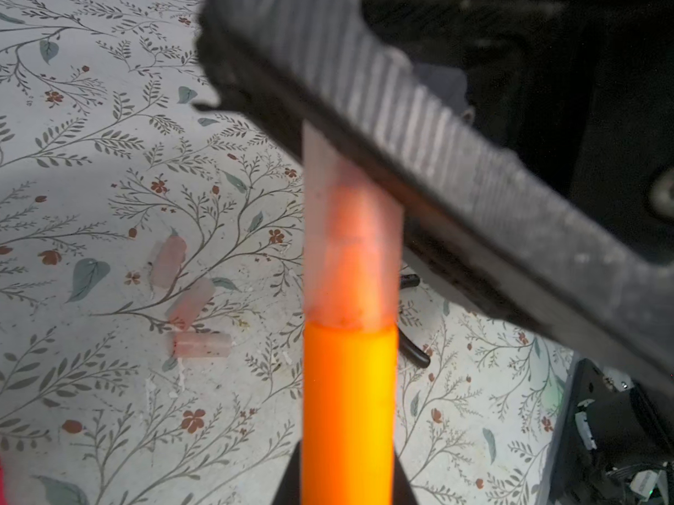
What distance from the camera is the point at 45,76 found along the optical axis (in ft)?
1.04

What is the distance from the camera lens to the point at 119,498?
19.4cm

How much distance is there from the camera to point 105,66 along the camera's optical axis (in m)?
0.35

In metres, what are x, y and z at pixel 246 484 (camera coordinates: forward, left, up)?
(0.225, 0.054, -0.130)

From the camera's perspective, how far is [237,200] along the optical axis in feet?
1.13

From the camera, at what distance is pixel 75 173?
28.0cm

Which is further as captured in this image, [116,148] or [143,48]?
[143,48]

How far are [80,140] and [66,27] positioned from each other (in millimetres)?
145

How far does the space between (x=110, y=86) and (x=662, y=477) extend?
681mm

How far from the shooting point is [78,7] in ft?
1.25

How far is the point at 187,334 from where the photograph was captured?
0.24m

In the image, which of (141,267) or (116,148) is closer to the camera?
(141,267)

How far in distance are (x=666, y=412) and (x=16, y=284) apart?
49.5 centimetres

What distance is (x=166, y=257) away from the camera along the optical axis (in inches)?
10.63

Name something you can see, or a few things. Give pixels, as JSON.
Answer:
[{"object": "cap", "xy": [352, 238]}, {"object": "orange pen", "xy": [349, 431]}]

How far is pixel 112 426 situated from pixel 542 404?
1.272ft

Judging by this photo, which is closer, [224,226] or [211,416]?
[211,416]

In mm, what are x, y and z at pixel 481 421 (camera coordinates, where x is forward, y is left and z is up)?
(337, -131, -143)
